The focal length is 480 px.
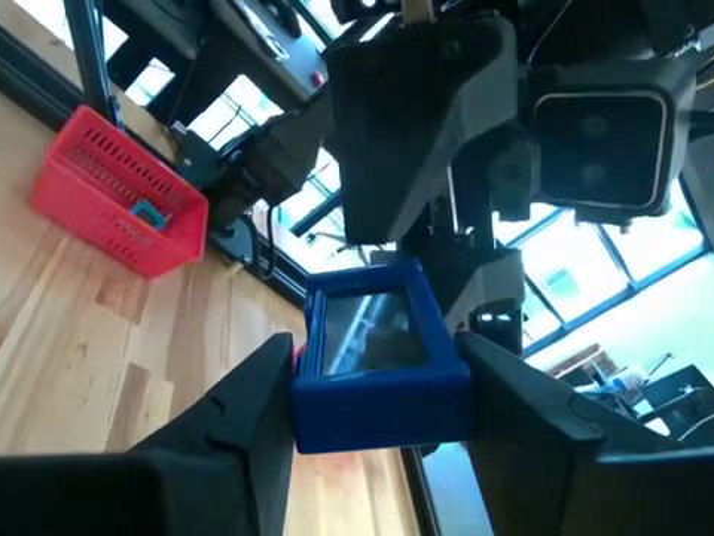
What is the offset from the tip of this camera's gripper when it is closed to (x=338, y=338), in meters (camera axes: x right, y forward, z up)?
(-0.010, 0.002, 0.002)

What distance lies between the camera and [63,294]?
1.207 feet

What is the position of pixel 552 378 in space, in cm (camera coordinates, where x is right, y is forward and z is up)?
(3.2, 8.1, -1.8)

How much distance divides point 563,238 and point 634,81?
4.196 meters

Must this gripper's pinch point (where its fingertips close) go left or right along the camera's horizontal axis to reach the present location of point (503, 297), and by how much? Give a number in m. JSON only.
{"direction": "right", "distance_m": 0.051}

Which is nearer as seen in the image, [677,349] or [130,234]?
[130,234]

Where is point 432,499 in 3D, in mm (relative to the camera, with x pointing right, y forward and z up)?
(96, 620, -296)

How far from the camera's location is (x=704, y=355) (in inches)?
152.08

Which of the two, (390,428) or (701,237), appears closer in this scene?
(390,428)

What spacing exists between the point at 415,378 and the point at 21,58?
558 mm

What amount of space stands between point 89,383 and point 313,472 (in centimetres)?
24.3

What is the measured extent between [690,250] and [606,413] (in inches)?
185.87

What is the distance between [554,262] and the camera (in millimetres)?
4140

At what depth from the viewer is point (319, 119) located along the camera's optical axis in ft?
1.750

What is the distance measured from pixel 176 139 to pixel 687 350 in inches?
174.16

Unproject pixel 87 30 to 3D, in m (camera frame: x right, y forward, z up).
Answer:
(-0.246, 0.424, 0.216)

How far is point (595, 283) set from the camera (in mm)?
4203

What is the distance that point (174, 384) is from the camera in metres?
0.408

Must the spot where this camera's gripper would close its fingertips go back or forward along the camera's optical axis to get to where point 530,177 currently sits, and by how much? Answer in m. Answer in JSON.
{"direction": "forward", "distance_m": 0.081}

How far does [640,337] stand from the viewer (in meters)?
4.105

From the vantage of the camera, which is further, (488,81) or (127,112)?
(127,112)

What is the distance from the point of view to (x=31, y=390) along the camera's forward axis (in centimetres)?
30.4

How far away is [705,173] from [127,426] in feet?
14.084

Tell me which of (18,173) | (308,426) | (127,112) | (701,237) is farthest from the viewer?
(701,237)

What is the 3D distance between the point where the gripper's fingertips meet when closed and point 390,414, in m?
0.021

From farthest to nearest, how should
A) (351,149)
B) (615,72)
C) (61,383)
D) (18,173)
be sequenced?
(18,173) > (61,383) > (615,72) > (351,149)

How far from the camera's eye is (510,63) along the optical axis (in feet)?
0.483
